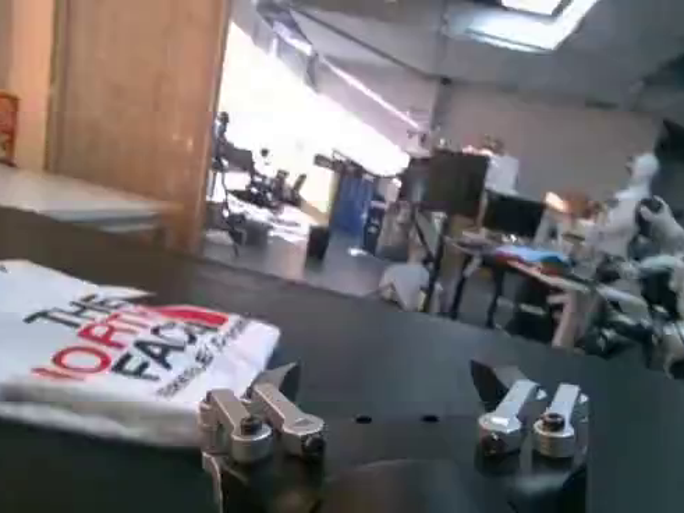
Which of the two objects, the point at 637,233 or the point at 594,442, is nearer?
the point at 594,442

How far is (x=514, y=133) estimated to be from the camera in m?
6.42

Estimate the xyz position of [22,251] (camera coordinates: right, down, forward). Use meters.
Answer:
(-0.406, -0.006, 0.595)

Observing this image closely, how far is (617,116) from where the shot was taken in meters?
6.34

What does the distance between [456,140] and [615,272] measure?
4255 mm

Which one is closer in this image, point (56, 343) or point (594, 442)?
point (56, 343)

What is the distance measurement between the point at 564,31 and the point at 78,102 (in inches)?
214.36

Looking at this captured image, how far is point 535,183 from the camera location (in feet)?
21.44

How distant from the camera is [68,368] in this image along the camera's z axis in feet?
1.00

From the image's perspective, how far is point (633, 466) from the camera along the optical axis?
0.37m

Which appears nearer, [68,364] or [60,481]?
[60,481]

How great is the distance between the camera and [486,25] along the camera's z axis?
570.3 centimetres

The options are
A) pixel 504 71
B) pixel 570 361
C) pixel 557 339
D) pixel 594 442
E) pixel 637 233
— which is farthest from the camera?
pixel 504 71

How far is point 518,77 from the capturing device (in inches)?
240.50

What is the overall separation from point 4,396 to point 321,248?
5407 mm

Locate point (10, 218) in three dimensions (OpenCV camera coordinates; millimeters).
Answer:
(-533, -61, 752)

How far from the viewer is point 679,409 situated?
0.53 m

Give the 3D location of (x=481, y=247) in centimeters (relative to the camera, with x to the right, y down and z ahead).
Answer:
(82.4, -5.3, 264.1)

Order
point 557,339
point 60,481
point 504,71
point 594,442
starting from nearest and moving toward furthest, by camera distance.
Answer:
point 60,481
point 594,442
point 557,339
point 504,71

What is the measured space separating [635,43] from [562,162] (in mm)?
1871

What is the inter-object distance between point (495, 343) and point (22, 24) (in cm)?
189.8

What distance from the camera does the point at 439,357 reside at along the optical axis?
1.756ft

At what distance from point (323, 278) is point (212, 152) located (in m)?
3.56
